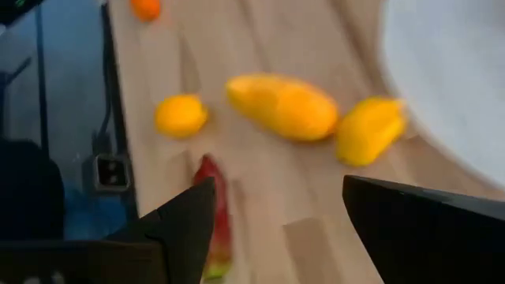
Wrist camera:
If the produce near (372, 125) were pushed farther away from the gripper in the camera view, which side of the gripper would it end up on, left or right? right
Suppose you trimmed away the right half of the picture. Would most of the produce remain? no
